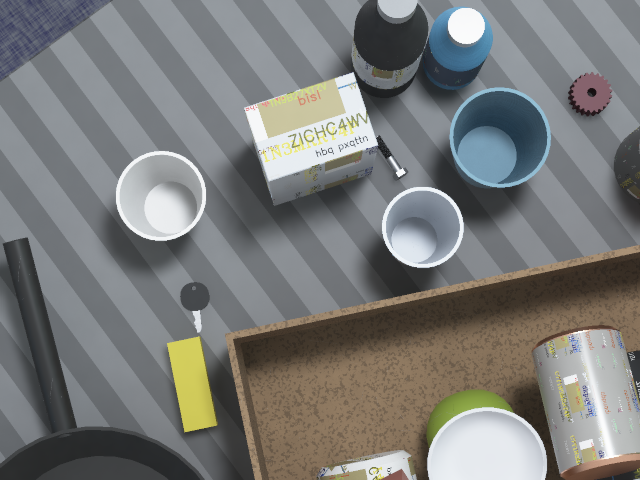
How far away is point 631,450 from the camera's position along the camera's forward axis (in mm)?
1133

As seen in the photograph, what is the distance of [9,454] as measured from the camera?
129.8 centimetres

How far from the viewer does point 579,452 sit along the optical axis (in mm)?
1139

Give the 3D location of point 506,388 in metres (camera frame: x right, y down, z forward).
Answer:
(0.165, 0.131, 1.301)

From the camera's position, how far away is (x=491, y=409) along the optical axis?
1.192 m

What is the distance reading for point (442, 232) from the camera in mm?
1286

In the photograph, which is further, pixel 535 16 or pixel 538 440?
pixel 535 16

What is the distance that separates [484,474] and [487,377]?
0.363 feet

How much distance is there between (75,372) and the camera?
130.5 centimetres

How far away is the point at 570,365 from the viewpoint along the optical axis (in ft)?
3.793

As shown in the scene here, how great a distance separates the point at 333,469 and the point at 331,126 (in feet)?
0.941

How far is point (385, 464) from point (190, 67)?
0.399 metres

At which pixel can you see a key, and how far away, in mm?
(195,300), 1308 mm

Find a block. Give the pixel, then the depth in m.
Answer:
(192, 384), 1.287 m

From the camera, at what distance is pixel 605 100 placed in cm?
131.1

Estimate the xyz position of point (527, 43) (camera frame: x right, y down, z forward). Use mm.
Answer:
(188, -178, 1335)

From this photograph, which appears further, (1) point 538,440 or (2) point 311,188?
(2) point 311,188

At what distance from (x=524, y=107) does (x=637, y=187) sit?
0.123m

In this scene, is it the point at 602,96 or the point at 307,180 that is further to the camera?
the point at 602,96
